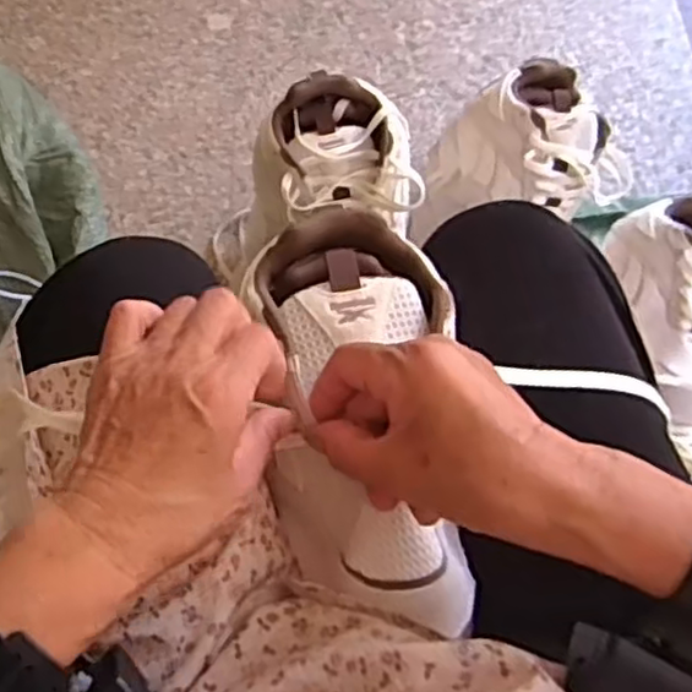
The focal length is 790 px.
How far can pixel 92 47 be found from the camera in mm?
973

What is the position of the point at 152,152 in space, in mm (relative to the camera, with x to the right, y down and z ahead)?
(-241, -242, 932)

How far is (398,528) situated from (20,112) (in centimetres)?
61.6

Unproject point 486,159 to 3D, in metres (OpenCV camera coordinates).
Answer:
(0.132, -0.189, 0.804)

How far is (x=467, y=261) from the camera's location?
0.499m

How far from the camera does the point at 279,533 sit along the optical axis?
0.447 metres

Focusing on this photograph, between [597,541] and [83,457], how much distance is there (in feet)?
0.670

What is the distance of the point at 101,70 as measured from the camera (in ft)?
3.152

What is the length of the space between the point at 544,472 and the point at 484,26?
35.70 inches

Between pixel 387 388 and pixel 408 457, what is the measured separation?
29 millimetres

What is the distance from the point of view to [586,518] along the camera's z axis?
1.113 ft

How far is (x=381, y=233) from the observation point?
450 mm

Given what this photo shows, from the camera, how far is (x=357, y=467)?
0.377 metres

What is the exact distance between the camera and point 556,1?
113.3 cm

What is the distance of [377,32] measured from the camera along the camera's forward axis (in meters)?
1.058

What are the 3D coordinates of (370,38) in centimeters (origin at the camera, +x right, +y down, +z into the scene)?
(3.1, -42.2, 105.2)
